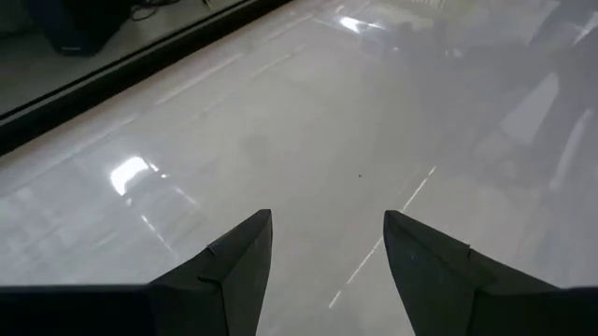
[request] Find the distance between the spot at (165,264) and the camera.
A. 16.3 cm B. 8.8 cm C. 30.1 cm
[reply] A
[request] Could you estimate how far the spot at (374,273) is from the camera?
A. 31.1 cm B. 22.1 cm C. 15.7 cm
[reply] C
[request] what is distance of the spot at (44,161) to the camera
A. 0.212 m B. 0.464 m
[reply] A
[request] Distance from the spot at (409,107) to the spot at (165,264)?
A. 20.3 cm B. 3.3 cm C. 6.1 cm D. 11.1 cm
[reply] A
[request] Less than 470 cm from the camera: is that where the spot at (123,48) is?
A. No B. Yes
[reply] B
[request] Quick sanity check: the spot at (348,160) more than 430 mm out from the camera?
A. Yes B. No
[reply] B
